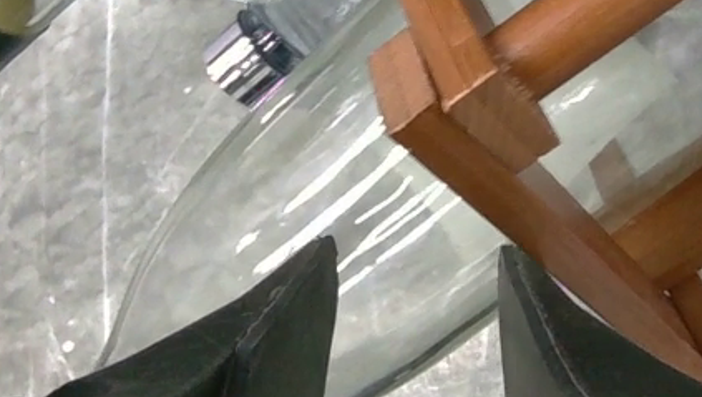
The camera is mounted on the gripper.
> Is point (x=392, y=75) less than 8 in out from the lens?
yes
> depth from camera for point (x=395, y=72)
4.4 in
> Straight-line distance, point (x=7, y=166) to point (x=105, y=65)?
3.5 in
> In this picture, how far from the camera is point (x=7, y=166)?
17.2 in
> Estimate, in the real 3D scene, the distance from point (x=53, y=293) to point (x=281, y=153).
12.4 in
